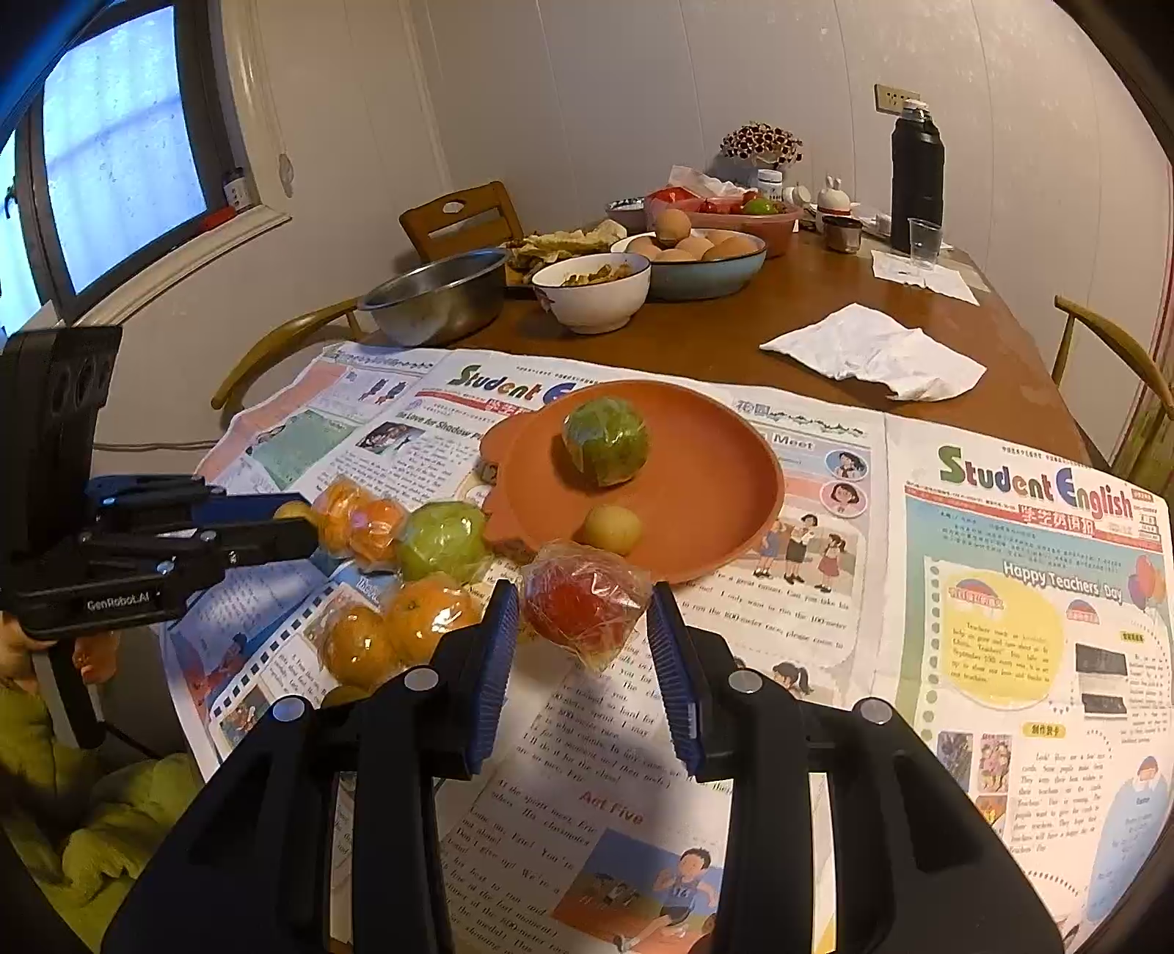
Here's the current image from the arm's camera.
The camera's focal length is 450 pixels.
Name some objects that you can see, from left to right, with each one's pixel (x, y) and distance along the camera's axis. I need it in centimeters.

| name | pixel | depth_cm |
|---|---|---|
| wooden chair | [283, 341] | 88.4 |
| orange plastic-wrapped fruit | [358, 649] | 15.9 |
| orange plastic-wrapped fruit | [374, 525] | 20.6 |
| wooden chair | [420, 224] | 99.2 |
| orange plastic-wrapped fruit | [424, 610] | 16.4 |
| green plastic-wrapped fruit | [443, 536] | 19.3 |
| stainless steel basin | [445, 300] | 41.0 |
| green plastic-wrapped fruit | [606, 439] | 22.3 |
| white bowl | [607, 307] | 37.5 |
| blue bowl | [670, 281] | 42.1 |
| white crumpled paper | [703, 186] | 61.7 |
| orange plate | [709, 486] | 22.9 |
| white crumpled paper | [858, 340] | 33.4 |

